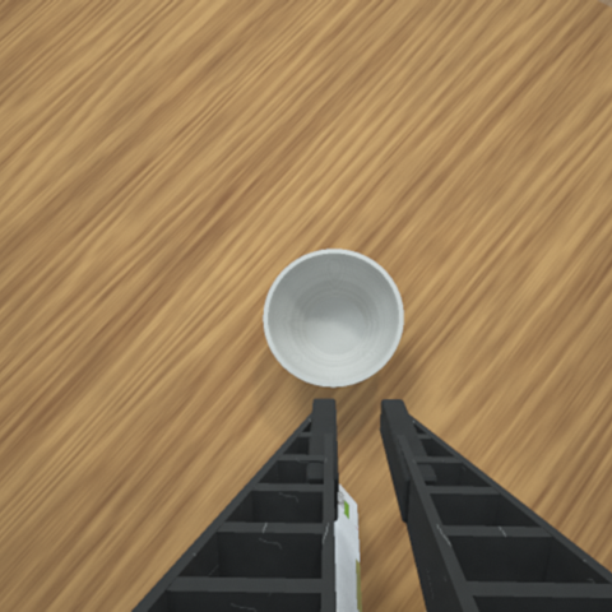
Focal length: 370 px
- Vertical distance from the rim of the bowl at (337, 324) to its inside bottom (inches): 1.4 in
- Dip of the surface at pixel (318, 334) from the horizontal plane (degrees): 0 degrees
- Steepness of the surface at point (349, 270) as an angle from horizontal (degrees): 65 degrees
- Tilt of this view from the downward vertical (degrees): 15 degrees
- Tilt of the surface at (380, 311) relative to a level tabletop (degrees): 61 degrees
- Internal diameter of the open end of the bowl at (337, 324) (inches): 3.0 in
